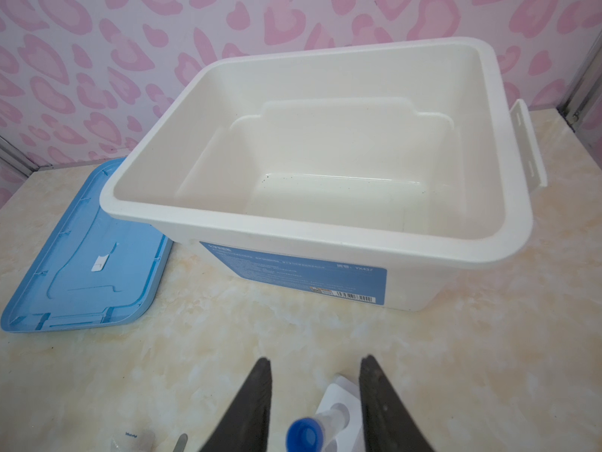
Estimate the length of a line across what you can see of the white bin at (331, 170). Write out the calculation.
Actual size ≈ 34.5 cm
Edges: (100, 203), (542, 164)
Size in pixels = √((542 − 100)² + (203 − 164)²) = 444 px
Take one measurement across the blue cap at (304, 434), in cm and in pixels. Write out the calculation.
Actual size ≈ 1.6 cm
Edges: (286, 434), (323, 434)
Size in pixels = 323 − 286 = 37 px
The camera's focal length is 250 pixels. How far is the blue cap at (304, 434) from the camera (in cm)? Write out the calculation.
Depth = focal length × actual size / size in pixels = 250 × 1.6 / 37 = 10.8 cm
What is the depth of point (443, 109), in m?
0.289
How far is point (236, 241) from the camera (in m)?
0.219
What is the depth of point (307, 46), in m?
0.402
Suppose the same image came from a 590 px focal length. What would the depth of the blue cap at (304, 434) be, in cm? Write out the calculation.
Depth = focal length × actual size / size in pixels = 590 × 1.6 / 37 = 25.5 cm
